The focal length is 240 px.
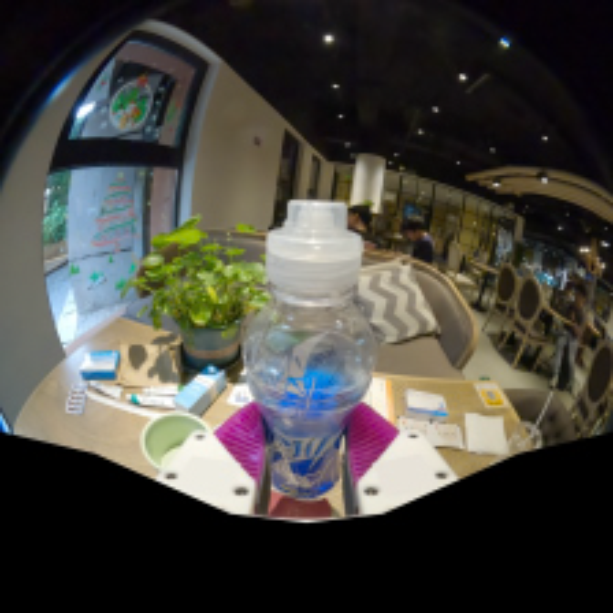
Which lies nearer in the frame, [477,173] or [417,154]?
[477,173]

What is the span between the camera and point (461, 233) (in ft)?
17.25

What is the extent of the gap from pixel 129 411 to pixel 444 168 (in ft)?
21.69

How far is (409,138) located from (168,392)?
16.184 feet

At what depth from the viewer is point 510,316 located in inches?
81.76

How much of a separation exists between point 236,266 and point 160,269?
0.449 ft

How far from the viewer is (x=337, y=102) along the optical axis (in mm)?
2693

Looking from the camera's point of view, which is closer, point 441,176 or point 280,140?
point 280,140

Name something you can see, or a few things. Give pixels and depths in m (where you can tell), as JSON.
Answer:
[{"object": "dark pot", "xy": [209, 346], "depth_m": 0.422}, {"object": "poster", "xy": [138, 110]}, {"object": "clear plastic bottle", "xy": [307, 357]}, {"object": "counter", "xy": [110, 425]}, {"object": "green plant", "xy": [198, 283], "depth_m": 0.386}, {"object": "blue label", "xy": [307, 439]}]

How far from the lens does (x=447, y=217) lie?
5.24 meters

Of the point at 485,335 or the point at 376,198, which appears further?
the point at 376,198

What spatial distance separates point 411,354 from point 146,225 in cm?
178.3

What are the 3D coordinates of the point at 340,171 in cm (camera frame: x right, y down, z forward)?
(87.1, -357.8, 562.6)

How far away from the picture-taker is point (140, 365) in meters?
0.39

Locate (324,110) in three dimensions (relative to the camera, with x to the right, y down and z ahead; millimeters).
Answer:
(280, -3344, 3067)

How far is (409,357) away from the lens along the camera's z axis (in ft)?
3.26

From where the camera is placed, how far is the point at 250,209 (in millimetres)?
2593

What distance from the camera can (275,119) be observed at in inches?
97.45
